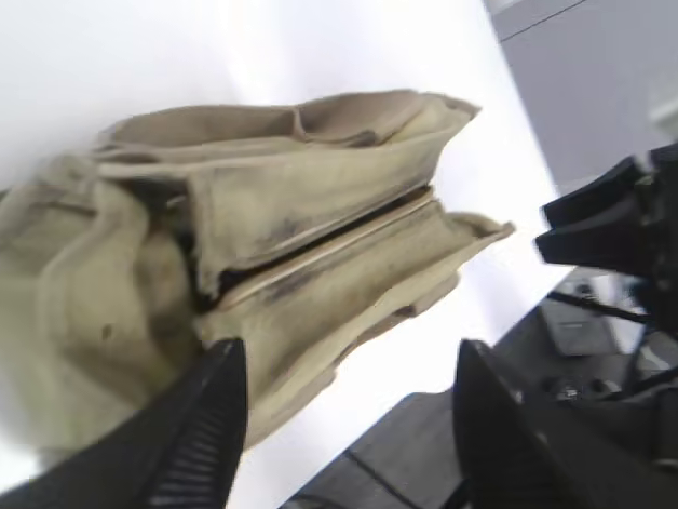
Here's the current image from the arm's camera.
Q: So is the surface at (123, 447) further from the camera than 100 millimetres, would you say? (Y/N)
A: N.
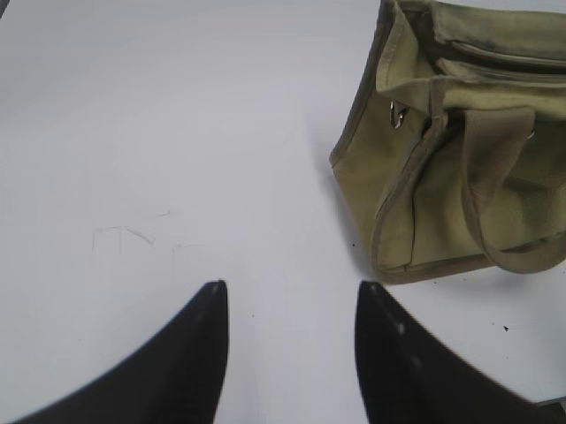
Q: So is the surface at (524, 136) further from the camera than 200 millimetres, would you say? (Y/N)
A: Y.
